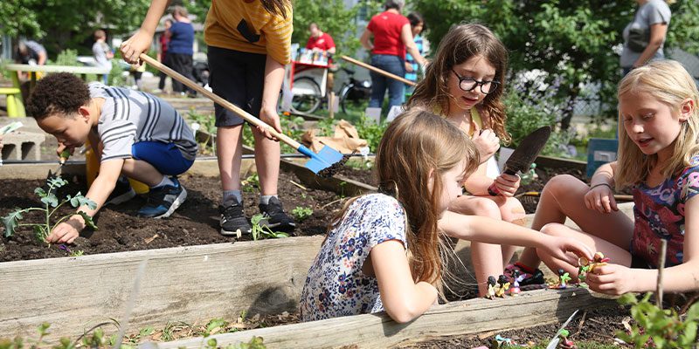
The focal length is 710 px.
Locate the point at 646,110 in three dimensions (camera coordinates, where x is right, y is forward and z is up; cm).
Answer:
(108, 261, 23)

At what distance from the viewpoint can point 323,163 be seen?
364 cm

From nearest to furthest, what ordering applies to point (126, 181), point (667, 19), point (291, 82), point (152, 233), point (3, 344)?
point (3, 344)
point (152, 233)
point (126, 181)
point (667, 19)
point (291, 82)

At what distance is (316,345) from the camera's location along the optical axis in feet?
6.47

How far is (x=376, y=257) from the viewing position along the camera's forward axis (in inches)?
81.2

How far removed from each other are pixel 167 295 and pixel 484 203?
1.27 m

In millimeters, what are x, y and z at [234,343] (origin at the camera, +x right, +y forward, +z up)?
(-291, 1807, -428)

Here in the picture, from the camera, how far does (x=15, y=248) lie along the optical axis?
290 cm

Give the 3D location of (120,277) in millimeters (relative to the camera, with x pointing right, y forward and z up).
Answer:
(-786, 2447, -355)

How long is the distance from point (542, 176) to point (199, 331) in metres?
3.46

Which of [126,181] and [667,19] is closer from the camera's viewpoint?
[126,181]

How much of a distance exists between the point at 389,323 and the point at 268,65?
173 centimetres

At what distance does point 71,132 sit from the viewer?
335 cm

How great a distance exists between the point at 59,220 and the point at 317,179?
183 centimetres

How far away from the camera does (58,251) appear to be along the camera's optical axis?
286 centimetres

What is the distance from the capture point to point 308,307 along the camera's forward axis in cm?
233

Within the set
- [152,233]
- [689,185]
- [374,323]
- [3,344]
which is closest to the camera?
[3,344]

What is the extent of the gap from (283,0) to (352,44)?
15.6 m

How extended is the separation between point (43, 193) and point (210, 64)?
104 centimetres

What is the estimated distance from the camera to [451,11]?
10.2 m

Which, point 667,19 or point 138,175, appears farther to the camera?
point 667,19

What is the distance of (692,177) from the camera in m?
2.55

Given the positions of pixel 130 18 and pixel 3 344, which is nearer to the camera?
pixel 3 344
